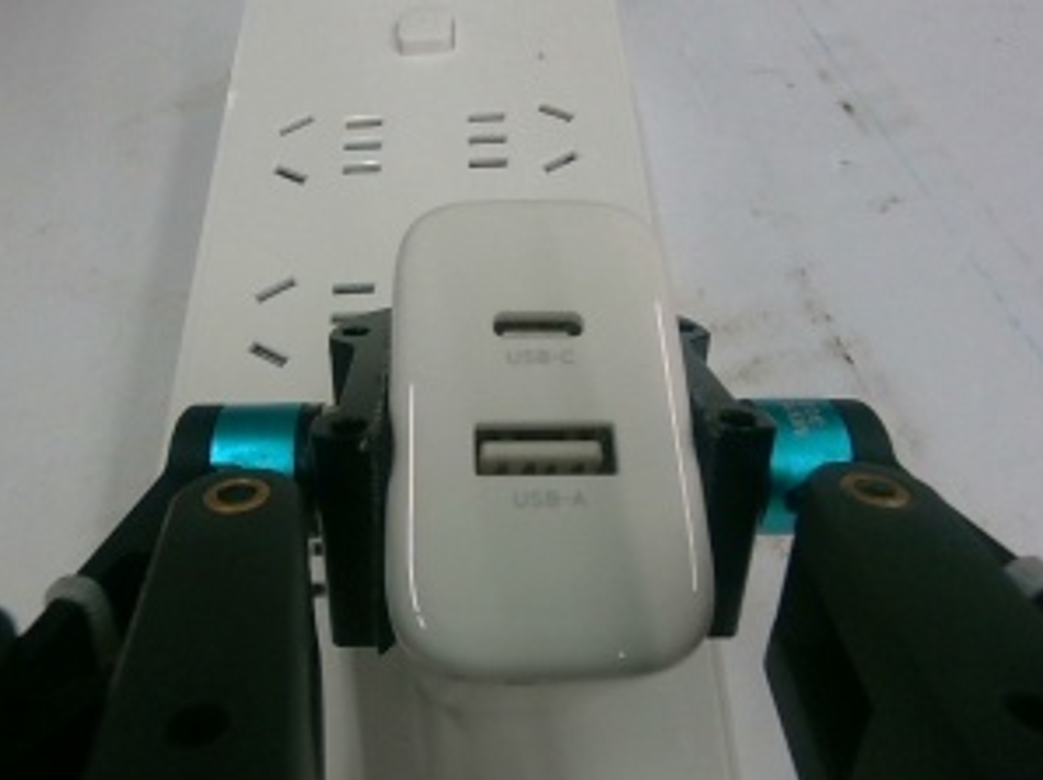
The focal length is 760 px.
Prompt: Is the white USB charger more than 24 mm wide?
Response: yes

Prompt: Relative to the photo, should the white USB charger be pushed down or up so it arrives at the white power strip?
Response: up

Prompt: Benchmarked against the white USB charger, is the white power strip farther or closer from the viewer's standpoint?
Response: farther

